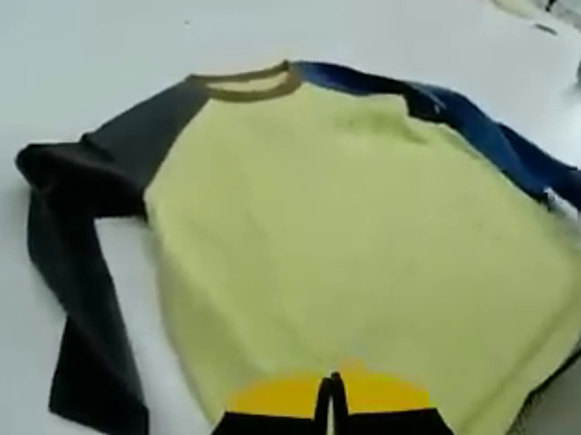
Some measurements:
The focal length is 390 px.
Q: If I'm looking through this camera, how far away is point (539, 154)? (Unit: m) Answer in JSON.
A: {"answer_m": 0.379}
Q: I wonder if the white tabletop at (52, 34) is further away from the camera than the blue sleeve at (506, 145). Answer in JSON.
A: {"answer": true}
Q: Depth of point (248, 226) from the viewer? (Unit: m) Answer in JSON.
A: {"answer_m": 0.280}
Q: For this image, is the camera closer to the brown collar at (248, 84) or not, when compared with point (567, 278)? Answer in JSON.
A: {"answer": false}
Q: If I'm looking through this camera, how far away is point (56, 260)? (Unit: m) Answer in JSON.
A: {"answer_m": 0.204}
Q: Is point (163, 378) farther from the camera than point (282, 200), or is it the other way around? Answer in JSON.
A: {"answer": "point (282, 200)"}
